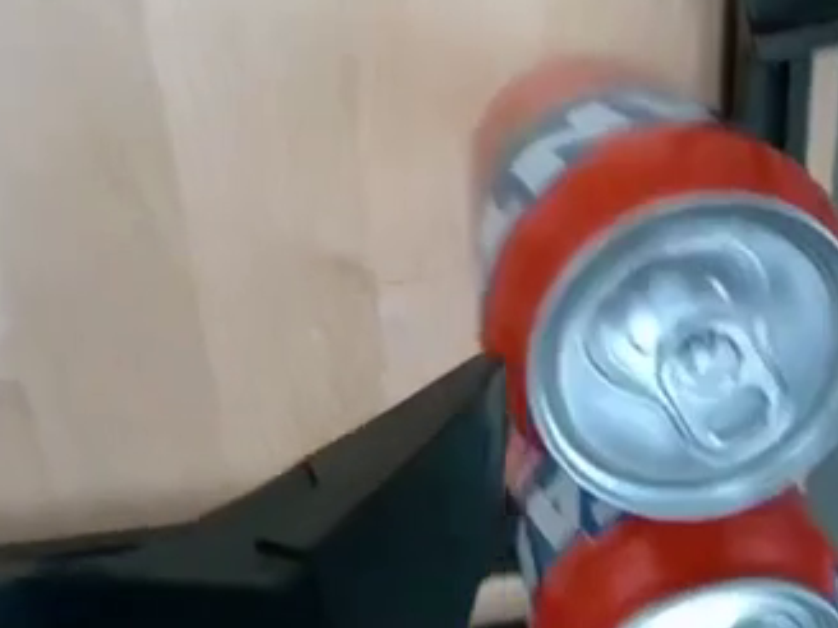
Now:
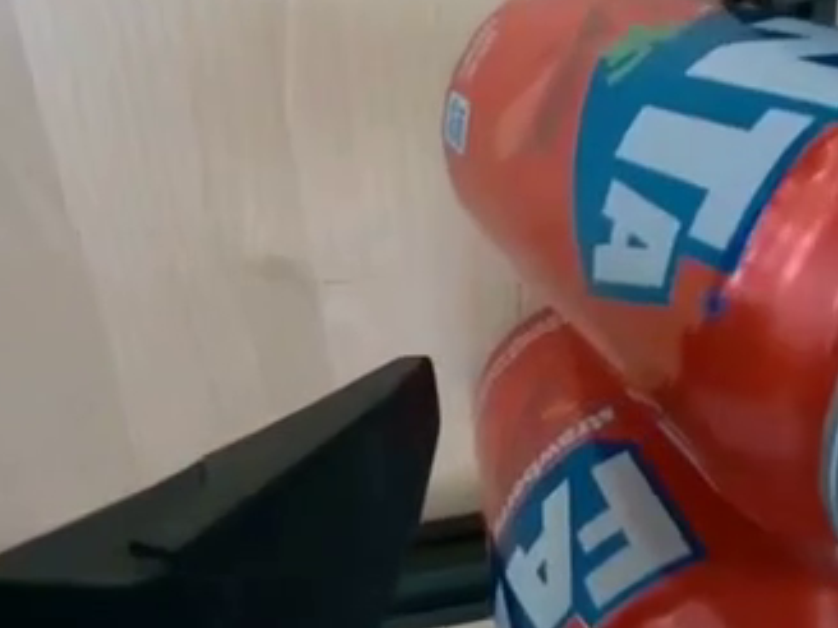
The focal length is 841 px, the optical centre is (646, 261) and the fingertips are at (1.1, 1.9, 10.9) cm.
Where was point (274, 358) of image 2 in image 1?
[339, 343]
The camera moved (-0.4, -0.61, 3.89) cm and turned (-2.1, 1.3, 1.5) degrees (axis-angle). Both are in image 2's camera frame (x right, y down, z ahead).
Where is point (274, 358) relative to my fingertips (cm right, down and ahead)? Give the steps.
Match in image 1: (339, 343)
Lens distortion: small
Without the rotation = (339, 343) rotated by (2.1, -1.3, -1.5) degrees = (320, 321)
Disparity in x = 320 - 274 = 46 px
Pixels from centre = 320 - 646 = -326 px
Depth = (focal length · move right - pixels from centre · move ahead) / disparity = (841 · (-0.4) - (-326) · 3.89) / 46 = (-336.4 - (-1268.14)) / 46 = 931.74 / 46 = 20.3 cm
Right of the camera = (x - centre x) · depth / focal length = (274 - 646) · 20.3 / 841 = -9.0 cm
Down from the camera = (y - centre y) · depth / focal length = (358 - 261) · 20.3 / 841 = 2.3 cm
Offset = (right, down, depth) - fingertips = (-9.0, 2.3, 20.3) - (1.1, 1.9, 10.9) = (-10.1, 0.4, 9.4) cm
Between the fingers? no
